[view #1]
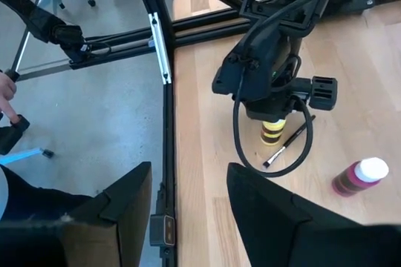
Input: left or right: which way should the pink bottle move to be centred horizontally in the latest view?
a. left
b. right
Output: a. left
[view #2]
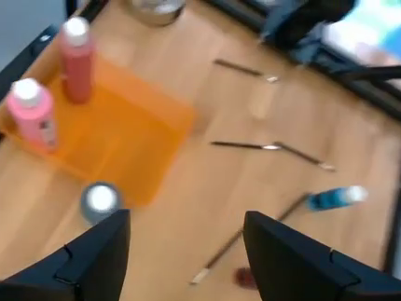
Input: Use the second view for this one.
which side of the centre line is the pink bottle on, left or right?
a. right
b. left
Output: b. left
